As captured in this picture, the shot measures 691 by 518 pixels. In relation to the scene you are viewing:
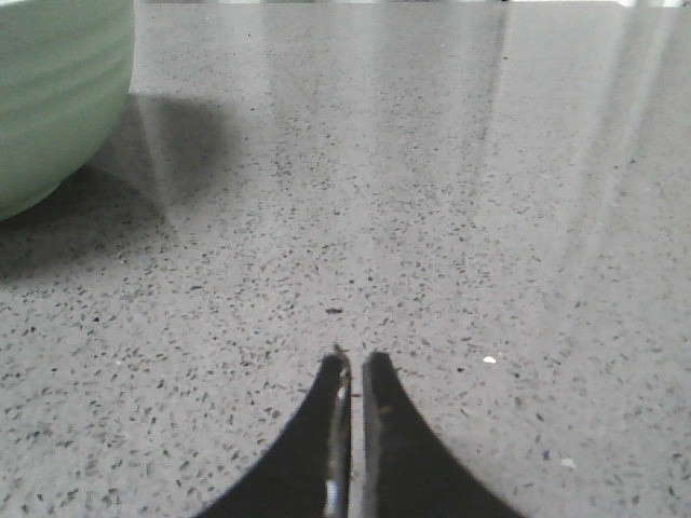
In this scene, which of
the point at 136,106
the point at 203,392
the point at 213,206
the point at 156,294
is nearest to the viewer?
the point at 203,392

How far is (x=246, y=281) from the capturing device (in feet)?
0.665

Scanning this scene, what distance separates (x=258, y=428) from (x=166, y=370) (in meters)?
0.038

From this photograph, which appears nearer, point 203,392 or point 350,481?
point 350,481

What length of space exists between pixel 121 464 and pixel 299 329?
0.066 m

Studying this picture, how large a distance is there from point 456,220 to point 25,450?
0.581 ft

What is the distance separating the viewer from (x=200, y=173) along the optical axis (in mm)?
274

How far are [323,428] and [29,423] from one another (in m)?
0.113

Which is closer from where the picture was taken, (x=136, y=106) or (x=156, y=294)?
(x=156, y=294)

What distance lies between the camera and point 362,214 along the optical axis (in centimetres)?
24.1

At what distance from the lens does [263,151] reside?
0.293m

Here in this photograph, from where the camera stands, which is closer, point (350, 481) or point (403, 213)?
point (350, 481)

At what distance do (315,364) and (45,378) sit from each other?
3.27 inches

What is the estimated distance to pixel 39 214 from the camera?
0.790ft

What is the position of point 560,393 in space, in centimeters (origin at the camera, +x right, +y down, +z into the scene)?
(6.3, 4.4, 15.9)

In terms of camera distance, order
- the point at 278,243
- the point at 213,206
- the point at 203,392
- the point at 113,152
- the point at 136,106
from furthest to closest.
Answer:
the point at 136,106 → the point at 113,152 → the point at 213,206 → the point at 278,243 → the point at 203,392

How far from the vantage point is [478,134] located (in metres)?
0.310

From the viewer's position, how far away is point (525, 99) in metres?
0.355

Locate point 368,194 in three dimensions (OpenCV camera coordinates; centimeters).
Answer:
(0.9, -2.6, 25.6)

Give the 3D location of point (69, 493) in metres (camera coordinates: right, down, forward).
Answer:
(-0.071, 0.062, 0.134)

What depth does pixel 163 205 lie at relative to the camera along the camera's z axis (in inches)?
9.76

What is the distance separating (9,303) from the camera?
0.633ft

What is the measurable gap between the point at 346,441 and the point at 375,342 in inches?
3.71
